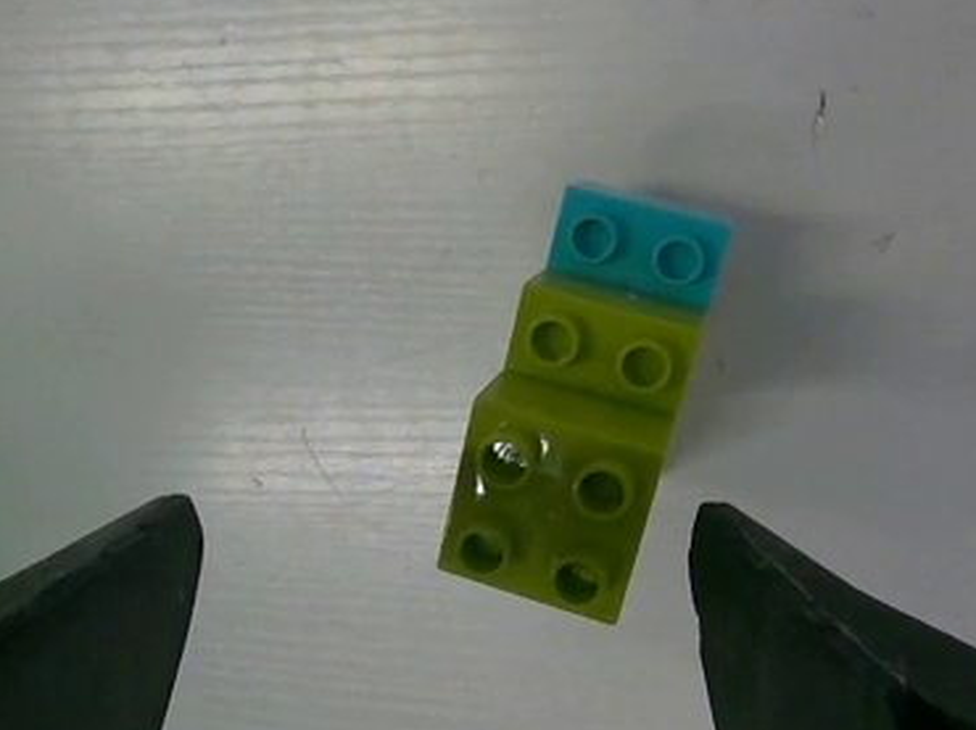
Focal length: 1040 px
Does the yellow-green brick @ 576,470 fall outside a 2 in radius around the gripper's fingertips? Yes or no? no
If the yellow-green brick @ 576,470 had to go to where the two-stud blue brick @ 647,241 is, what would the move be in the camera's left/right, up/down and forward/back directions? 0.6 in right, 1.6 in up, 1.0 in forward
